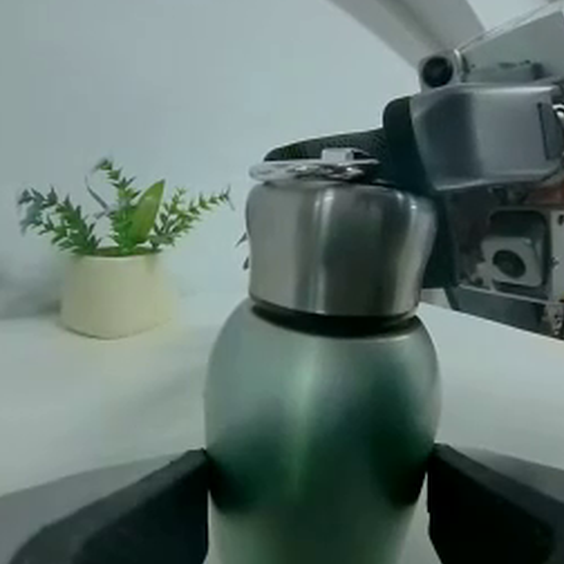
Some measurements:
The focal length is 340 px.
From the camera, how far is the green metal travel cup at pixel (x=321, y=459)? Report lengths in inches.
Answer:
I'd estimate 2.7 inches.
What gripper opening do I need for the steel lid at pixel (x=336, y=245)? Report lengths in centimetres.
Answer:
About 2.8 centimetres across.
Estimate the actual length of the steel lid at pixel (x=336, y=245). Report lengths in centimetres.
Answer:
I make the steel lid at pixel (x=336, y=245) about 4.1 centimetres.
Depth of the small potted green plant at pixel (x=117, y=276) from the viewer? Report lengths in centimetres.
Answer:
Approximately 28.8 centimetres.
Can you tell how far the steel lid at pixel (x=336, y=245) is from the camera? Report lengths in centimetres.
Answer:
About 6.6 centimetres.
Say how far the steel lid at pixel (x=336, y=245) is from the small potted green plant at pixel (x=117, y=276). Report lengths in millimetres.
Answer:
I'd say 291 millimetres.
